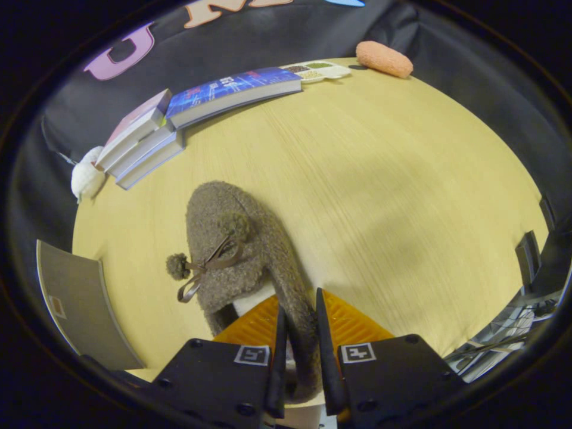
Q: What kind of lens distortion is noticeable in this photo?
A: The photo has a strong fisheye look, with curved edges and dark corners.
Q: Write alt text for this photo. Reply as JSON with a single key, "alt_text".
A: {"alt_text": "A gripper over a brown fuzzy slipper with a bow on a pale wooden table, with books at the far left."}
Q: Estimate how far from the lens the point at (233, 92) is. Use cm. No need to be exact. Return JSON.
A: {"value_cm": 31}
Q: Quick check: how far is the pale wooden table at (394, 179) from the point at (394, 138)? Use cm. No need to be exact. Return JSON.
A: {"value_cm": 9}
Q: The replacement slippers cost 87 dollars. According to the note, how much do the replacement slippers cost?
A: The replacement slippers cost 87 dollars.
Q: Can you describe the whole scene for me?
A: A two-fingered gripper with orange parts reaches over a pale wooden table, where a fuzzy brown slipper with a bow and pom-poms lies between its fingers. Several books, a pinkish-orange rounded object and a grey panel sit around the edges of the table. Dark fabric hangs behind it, with colourful letters at the top.
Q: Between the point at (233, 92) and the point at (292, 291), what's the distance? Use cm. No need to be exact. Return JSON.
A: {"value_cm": 40}
